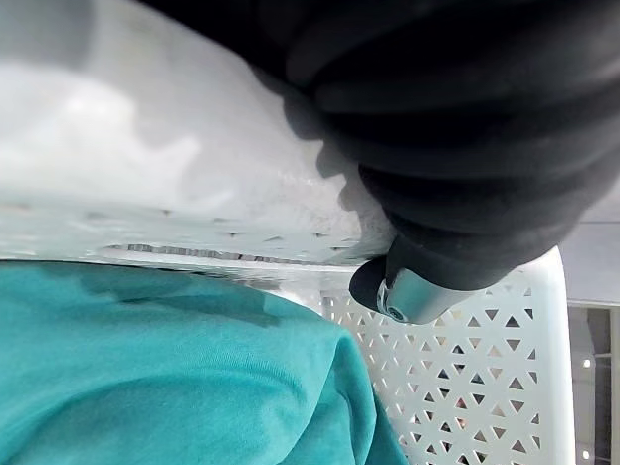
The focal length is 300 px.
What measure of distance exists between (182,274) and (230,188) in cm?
7.0

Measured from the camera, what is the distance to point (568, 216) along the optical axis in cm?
5.9

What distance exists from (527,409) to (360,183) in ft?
0.483

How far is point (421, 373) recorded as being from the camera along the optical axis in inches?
6.76

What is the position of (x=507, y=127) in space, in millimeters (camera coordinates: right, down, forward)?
(31, -17, 47)

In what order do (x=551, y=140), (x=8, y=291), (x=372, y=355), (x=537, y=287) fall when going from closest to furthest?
(x=551, y=140) < (x=8, y=291) < (x=537, y=287) < (x=372, y=355)

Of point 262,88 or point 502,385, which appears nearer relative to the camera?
point 262,88

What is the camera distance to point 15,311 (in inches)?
3.38

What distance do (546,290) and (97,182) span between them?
0.169m

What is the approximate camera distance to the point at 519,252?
0.066 meters

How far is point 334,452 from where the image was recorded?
0.454ft

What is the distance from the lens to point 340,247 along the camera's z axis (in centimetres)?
8.0

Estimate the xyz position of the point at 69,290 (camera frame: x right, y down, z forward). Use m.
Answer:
(-0.074, 0.018, 0.094)

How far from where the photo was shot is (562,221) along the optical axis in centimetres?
5.9

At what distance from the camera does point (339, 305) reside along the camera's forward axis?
22.5 cm

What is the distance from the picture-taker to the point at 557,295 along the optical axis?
0.133 meters

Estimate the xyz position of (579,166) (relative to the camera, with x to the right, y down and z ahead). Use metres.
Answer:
(0.046, -0.011, 0.050)

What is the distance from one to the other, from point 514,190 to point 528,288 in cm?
11.2

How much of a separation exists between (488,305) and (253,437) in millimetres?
123

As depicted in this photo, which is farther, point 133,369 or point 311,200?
point 133,369

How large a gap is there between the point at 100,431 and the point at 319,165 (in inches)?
3.97

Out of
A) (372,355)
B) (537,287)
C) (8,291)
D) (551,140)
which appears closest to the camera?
(551,140)
